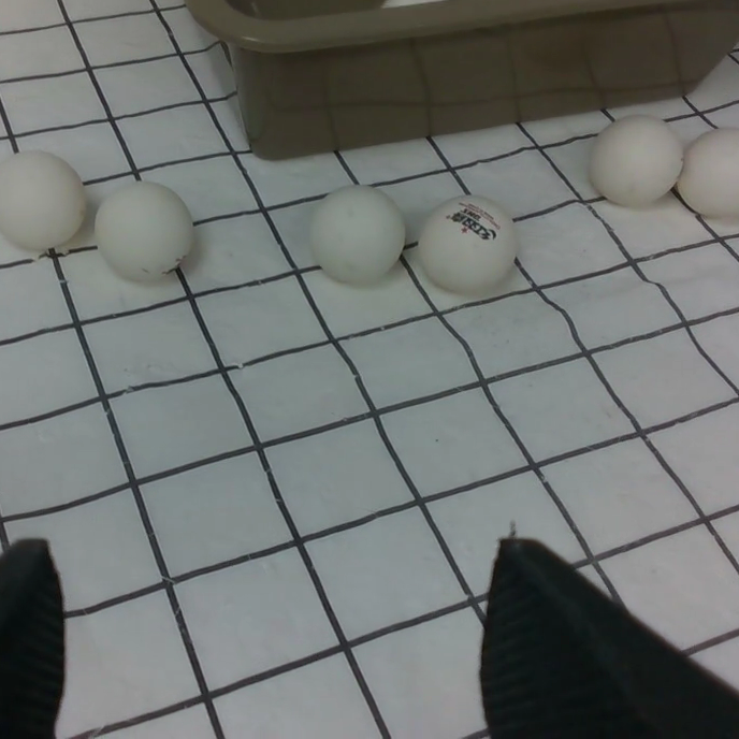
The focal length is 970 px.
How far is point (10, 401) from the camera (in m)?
0.37
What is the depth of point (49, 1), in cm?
52.6
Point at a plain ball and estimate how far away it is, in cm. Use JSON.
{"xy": [33, 192], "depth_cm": 39.7}
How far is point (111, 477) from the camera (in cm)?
35.4
